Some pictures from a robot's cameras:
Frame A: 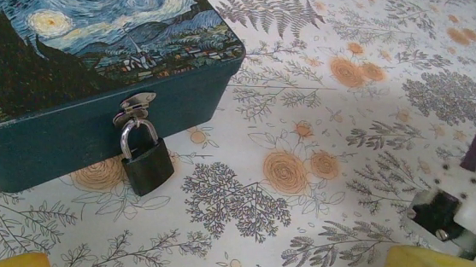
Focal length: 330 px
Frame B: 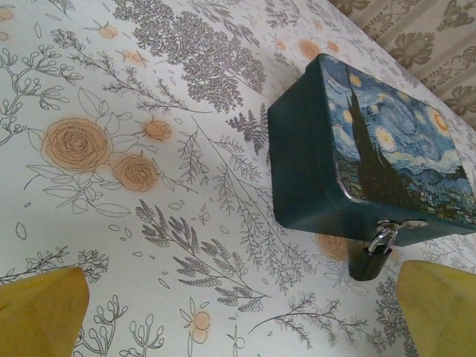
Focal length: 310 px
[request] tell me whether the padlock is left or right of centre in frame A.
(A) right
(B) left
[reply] (B) left
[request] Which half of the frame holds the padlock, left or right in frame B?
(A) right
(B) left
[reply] (A) right
